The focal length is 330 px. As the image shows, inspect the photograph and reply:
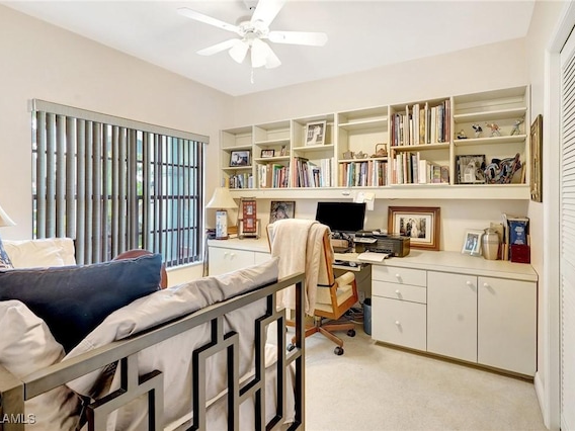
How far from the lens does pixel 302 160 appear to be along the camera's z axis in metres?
3.61

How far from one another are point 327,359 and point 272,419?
127 centimetres

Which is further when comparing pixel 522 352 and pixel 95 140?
pixel 95 140

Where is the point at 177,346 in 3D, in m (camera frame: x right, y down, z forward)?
(-0.31, 0.37, 0.93)

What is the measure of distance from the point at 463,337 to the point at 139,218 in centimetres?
295

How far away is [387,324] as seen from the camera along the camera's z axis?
104 inches

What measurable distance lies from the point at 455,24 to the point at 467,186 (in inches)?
48.5

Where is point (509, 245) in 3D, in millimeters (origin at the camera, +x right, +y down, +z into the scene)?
(1707, 230, 2491)

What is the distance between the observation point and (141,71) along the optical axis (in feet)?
10.3

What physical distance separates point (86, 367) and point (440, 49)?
3.24 meters

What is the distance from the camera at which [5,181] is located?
2.33 meters

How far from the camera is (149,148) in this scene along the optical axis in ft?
10.7

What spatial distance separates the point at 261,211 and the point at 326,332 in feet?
5.96

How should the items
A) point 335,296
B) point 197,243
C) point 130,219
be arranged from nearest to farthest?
point 335,296 → point 130,219 → point 197,243

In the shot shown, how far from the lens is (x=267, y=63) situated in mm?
2534

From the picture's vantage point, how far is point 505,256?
2.52 meters

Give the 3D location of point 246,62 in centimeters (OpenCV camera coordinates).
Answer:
(-40, -148, 315)

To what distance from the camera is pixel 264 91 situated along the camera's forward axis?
12.8 feet

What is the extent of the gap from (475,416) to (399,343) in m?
0.78

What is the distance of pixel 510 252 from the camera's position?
2460 millimetres

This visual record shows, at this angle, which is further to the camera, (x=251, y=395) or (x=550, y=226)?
(x=550, y=226)

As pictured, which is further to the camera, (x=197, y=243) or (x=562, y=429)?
(x=197, y=243)

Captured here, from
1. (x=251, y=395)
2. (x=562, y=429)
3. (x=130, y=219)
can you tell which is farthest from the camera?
(x=130, y=219)
